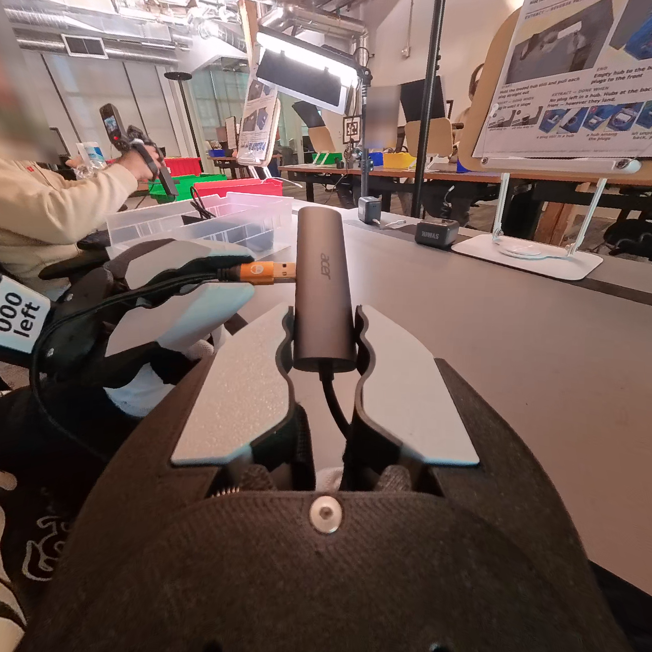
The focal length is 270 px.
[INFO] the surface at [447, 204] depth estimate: 188.5 cm
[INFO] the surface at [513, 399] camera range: 24.8 cm
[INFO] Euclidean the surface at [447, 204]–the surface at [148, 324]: 214.0 cm
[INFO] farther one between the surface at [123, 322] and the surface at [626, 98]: the surface at [626, 98]
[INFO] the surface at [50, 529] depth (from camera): 18.7 cm
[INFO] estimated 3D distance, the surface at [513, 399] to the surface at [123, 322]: 30.8 cm
